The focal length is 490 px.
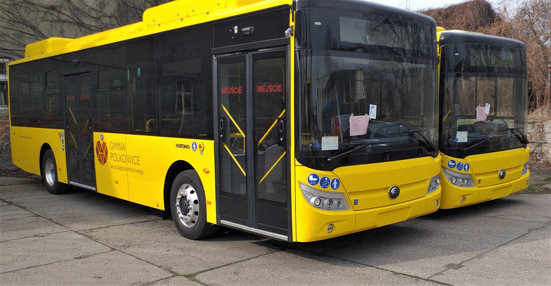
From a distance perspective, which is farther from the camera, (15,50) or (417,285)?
(15,50)

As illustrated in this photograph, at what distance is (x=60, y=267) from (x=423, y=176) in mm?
4362

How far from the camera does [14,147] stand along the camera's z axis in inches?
495

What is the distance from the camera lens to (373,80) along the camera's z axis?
18.0 feet

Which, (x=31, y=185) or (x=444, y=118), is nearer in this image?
(x=444, y=118)

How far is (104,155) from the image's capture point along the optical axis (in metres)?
8.60

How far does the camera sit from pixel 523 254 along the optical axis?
226 inches

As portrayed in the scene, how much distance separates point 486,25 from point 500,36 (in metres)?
3.45

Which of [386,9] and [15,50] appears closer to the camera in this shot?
[386,9]

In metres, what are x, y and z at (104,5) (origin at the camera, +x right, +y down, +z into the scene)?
(-5.74, -4.62, 16.50)

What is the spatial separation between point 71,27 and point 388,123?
43.9 ft

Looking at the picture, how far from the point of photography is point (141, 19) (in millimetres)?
17719

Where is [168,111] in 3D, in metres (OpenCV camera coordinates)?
(-1.52, -0.44, 7.00)

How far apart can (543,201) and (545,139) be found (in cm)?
471

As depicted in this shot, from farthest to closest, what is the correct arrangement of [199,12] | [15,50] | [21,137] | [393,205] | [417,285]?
1. [15,50]
2. [21,137]
3. [199,12]
4. [393,205]
5. [417,285]

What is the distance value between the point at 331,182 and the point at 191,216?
7.80 feet

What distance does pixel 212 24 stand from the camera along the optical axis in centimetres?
624

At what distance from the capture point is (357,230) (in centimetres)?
537

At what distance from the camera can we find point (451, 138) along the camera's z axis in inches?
298

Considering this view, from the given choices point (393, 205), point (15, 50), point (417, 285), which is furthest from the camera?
point (15, 50)

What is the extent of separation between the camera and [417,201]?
5914 mm

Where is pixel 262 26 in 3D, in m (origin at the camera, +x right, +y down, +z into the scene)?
(-0.15, -1.31, 5.53)

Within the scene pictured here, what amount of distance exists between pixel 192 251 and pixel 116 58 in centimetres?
376
